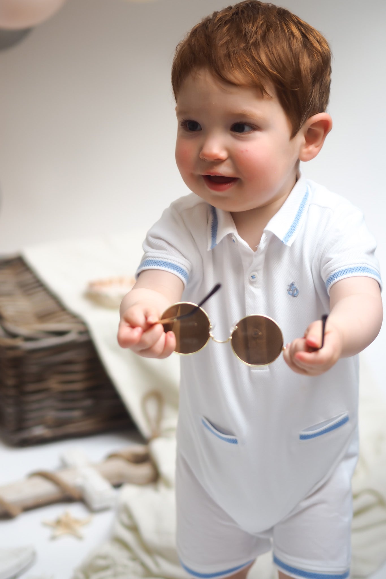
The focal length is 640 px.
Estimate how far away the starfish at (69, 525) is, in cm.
107.6
